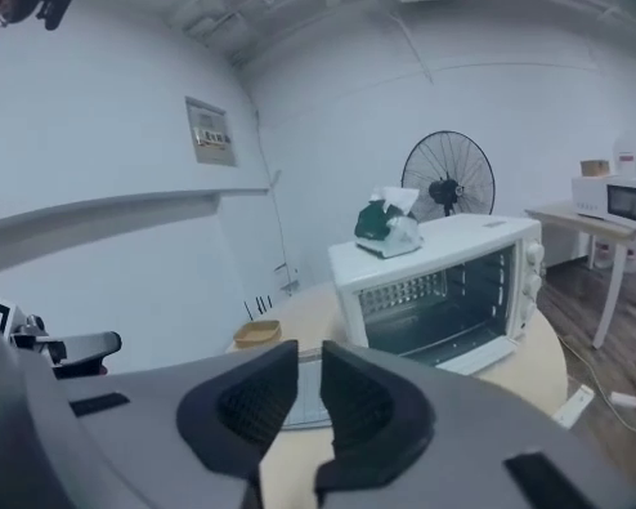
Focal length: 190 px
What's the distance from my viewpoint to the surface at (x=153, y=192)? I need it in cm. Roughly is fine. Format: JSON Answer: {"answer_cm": 84}
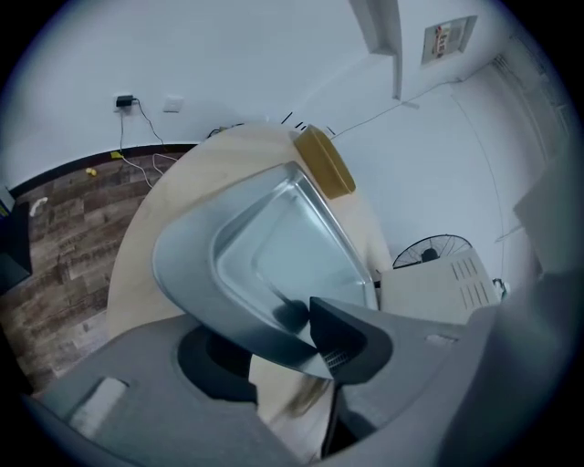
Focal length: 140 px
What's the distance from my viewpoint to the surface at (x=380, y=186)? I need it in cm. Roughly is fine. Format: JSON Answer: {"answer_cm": 128}
